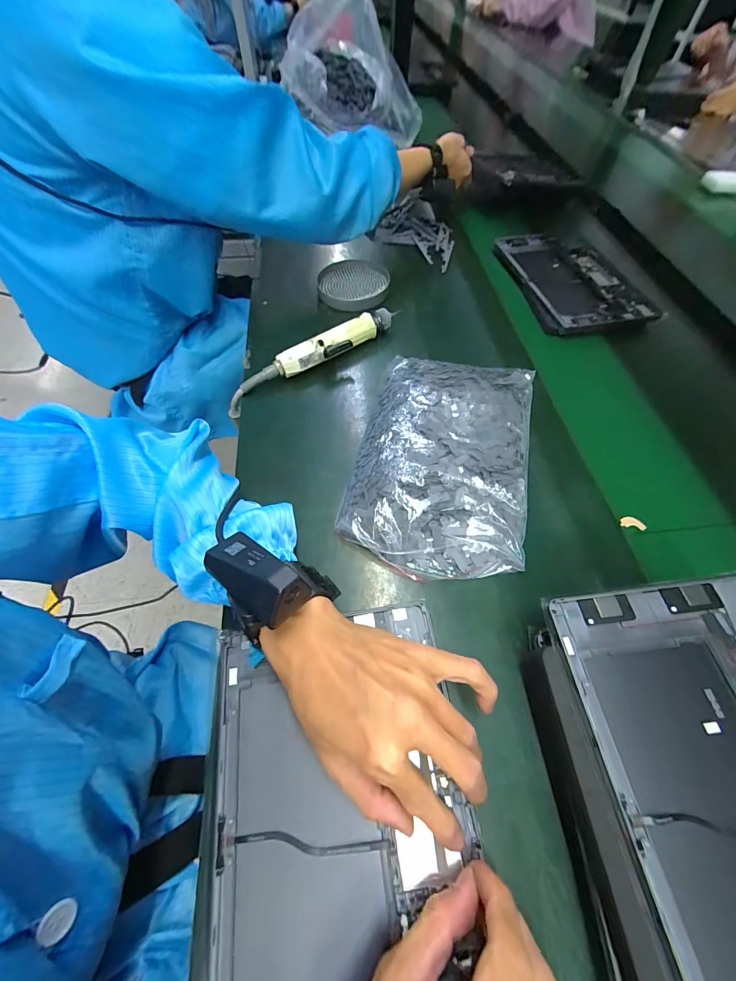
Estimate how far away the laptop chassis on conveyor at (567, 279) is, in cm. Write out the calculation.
Edges: (493, 244), (661, 316)
Actual size ≈ 29.8 cm
Apparent size = √((661 − 493)² + (316 − 244)²) = 183 px
Focal length ≈ 350 px
Depth = focal length × actual size ÷ apparent size = 350 × 29.8 ÷ 183 = 57.0 cm
